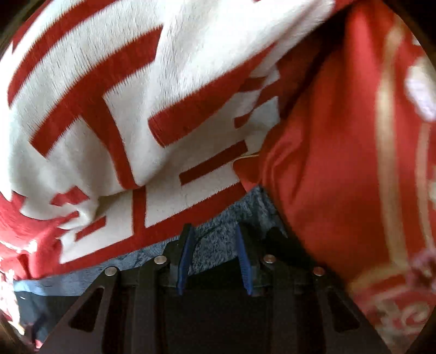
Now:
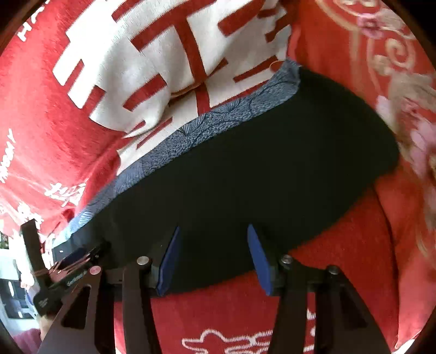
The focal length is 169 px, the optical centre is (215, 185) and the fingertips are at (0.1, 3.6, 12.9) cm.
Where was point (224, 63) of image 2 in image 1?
[167, 167]
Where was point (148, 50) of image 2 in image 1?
[54, 157]
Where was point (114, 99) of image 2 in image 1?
[37, 200]
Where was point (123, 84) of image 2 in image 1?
[40, 187]
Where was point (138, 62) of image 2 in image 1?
[48, 168]
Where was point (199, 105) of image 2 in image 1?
[134, 216]
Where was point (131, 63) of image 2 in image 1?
[41, 168]
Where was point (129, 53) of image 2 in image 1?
[35, 158]
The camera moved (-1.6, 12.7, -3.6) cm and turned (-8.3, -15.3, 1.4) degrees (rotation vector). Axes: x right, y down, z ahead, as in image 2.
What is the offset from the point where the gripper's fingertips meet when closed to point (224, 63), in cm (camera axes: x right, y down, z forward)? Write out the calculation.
Match in image 1: (167, 167)
Lens distortion: too large to triangulate
Estimated depth: about 17.9 cm
Right of the camera: about 1.2 cm
Down from the camera: about -16.1 cm
From the fingertips = (right, down, depth) - fingertips = (1.2, -16.1, 17.9) - (0.1, 3.6, 12.9) = (1.1, -19.7, 5.0) cm
Between the fingers? no
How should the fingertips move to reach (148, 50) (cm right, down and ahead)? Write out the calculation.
Match in image 1: (54, 157)
Lens distortion: too large to triangulate
Estimated depth: about 14.0 cm
Right of the camera: about -8.0 cm
Down from the camera: about -16.1 cm
From the fingertips = (right, down, depth) - fingertips = (-8.0, -16.1, 14.0) - (0.1, 3.6, 12.9) = (-8.1, -19.7, 1.1) cm
Between the fingers? no
